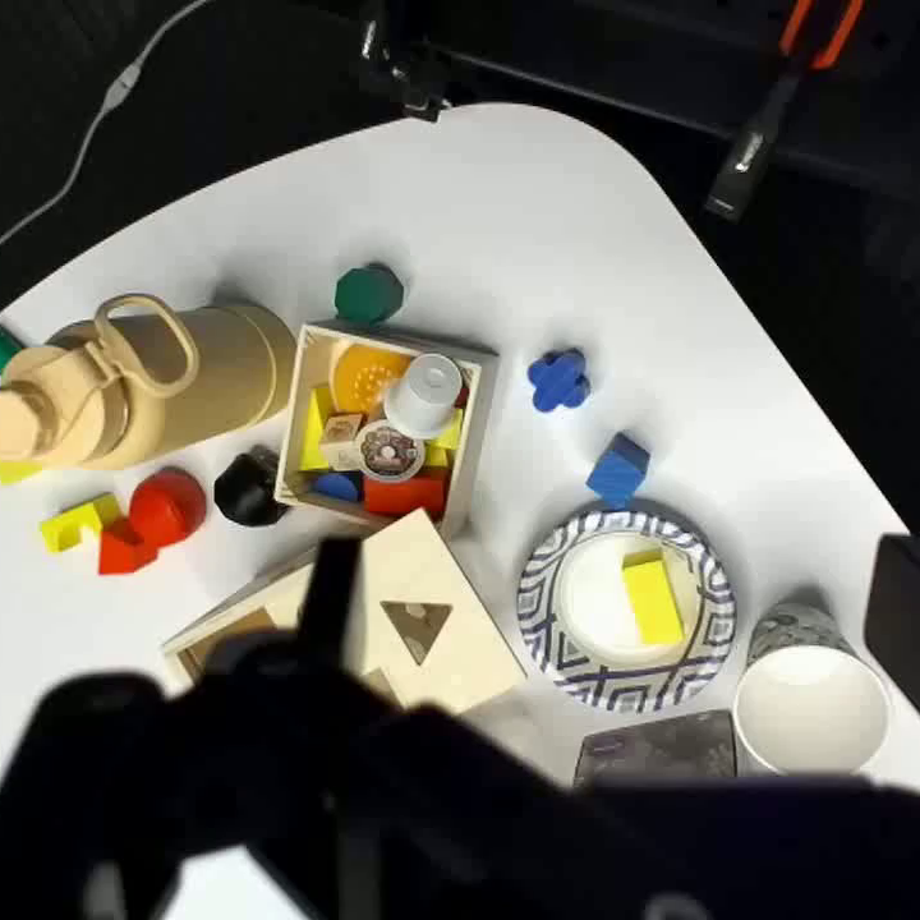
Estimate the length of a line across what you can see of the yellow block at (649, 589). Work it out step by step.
Actual size ~ 6.9 cm
Endpoints: (639, 552), (664, 646)
Size in pixels = sqrt((664 - 639)**2 + (646 - 552)**2) = 97 px
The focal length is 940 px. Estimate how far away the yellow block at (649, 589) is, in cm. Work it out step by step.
Distance = focal length * actual size / size in pixels = 940 * 6.9 / 97 = 66.9 cm
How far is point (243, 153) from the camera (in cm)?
152.2
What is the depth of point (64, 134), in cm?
160.6
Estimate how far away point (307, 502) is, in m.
0.68
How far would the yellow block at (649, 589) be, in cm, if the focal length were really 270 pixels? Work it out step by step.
Distance = focal length * actual size / size in pixels = 270 * 6.9 / 97 = 19.2 cm
